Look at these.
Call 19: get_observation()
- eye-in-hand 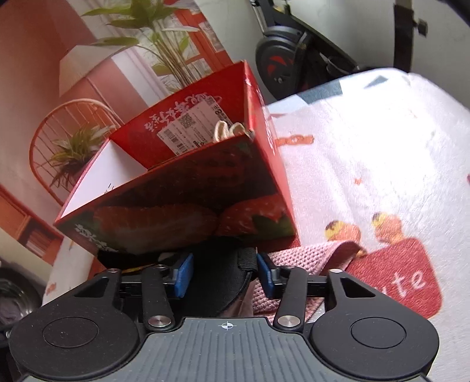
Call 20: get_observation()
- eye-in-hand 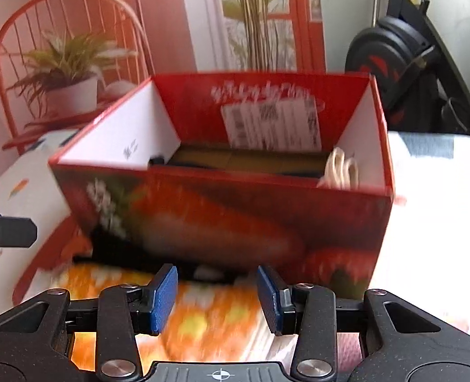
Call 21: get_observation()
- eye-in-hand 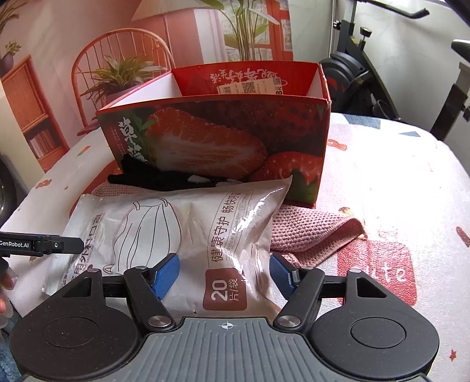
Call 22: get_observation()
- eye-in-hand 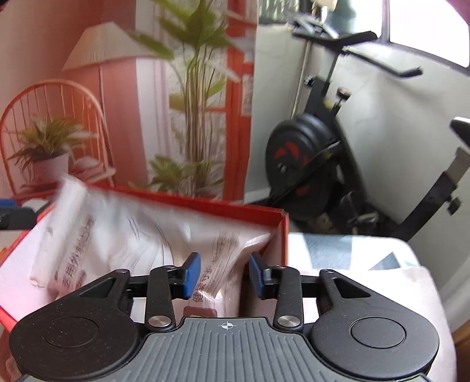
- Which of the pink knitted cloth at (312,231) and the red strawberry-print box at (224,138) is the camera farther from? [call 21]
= red strawberry-print box
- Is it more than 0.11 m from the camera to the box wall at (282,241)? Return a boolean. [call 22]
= True
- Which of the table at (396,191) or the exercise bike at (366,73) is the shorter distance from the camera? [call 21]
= table
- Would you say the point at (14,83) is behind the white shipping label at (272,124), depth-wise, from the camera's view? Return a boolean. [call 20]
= True
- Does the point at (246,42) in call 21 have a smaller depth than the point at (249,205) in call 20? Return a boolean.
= False
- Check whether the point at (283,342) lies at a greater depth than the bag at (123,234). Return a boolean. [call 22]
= False
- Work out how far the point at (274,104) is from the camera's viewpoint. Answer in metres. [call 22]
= 1.097
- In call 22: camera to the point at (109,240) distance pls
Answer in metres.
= 0.244
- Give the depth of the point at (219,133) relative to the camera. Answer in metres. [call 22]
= 0.733
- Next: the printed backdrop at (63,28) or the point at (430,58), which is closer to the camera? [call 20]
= printed backdrop at (63,28)
